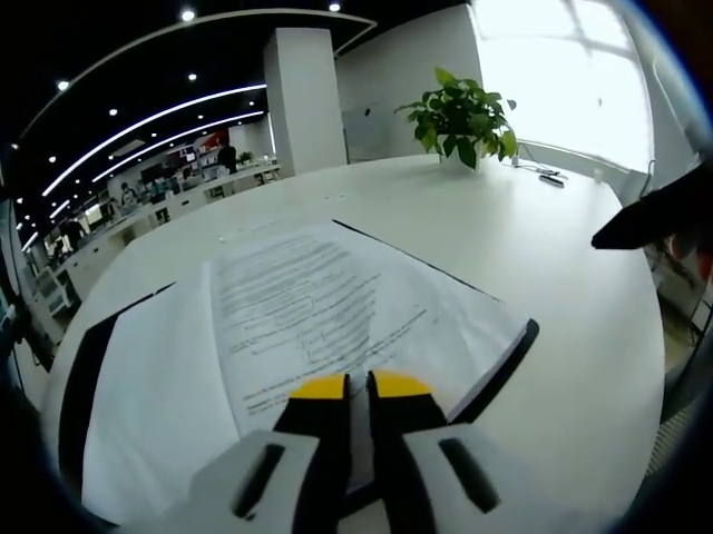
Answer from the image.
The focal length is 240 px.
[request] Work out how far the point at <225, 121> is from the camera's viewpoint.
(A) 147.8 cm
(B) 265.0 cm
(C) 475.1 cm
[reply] (C) 475.1 cm
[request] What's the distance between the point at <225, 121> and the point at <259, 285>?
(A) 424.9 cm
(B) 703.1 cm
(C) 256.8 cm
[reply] (B) 703.1 cm
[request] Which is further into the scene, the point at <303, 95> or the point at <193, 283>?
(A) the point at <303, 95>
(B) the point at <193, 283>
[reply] (A) the point at <303, 95>
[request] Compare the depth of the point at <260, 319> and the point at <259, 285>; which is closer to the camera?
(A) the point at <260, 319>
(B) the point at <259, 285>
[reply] (A) the point at <260, 319>
